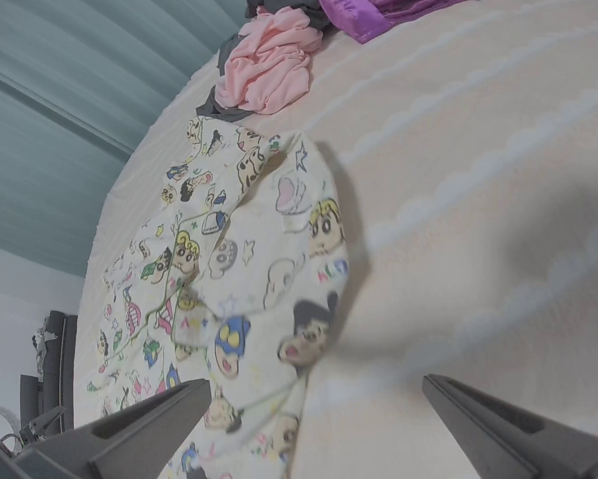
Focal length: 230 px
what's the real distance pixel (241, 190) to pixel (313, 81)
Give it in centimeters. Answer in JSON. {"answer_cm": 17.9}
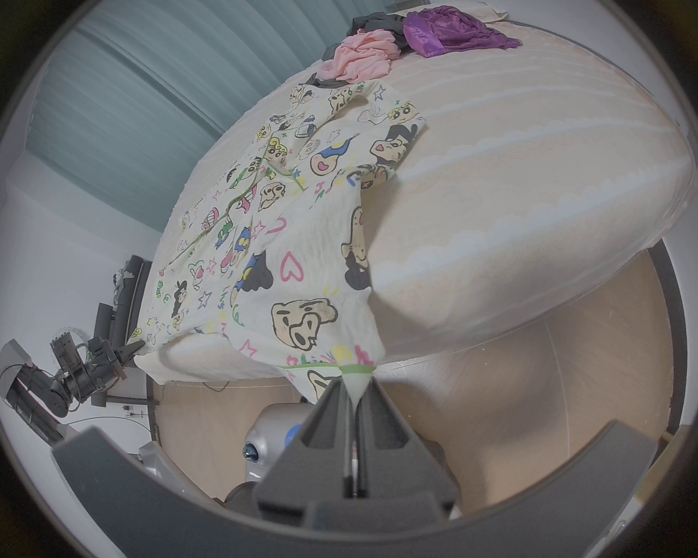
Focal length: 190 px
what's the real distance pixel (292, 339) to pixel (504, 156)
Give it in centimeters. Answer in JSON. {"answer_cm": 20.0}
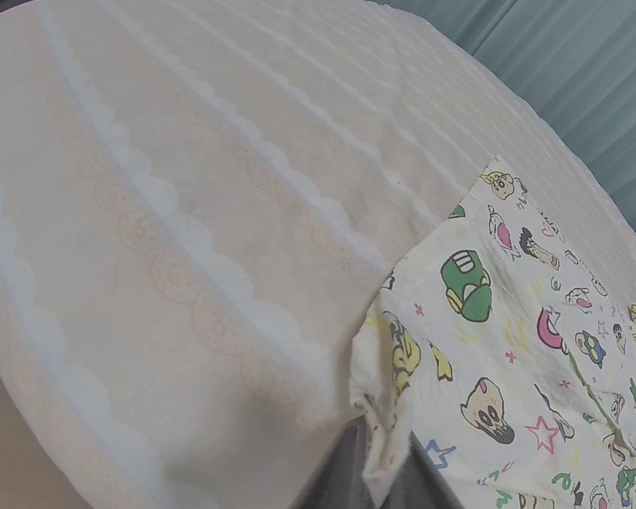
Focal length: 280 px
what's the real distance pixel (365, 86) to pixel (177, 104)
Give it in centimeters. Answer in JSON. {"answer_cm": 21.6}
